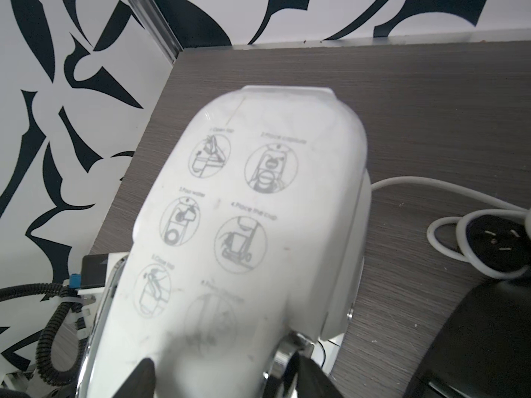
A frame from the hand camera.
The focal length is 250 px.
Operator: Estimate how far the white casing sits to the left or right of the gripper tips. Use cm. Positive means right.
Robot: -0.3
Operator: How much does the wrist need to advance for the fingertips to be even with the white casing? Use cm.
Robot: 1.8
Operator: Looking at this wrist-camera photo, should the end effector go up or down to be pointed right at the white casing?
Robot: up
